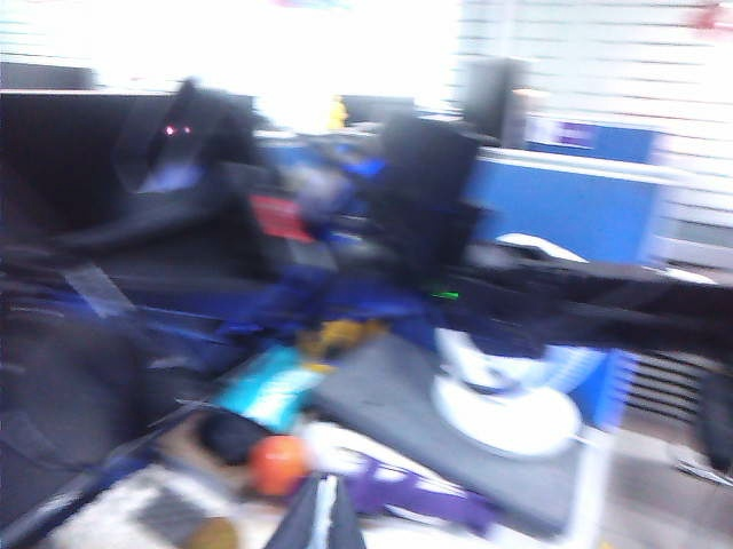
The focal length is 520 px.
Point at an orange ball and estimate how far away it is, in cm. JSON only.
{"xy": [280, 461], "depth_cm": 69.6}
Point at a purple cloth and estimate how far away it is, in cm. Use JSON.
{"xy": [401, 491], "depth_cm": 68.0}
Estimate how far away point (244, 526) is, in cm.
67.2
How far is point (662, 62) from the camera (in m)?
1.918
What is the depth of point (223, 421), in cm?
79.3
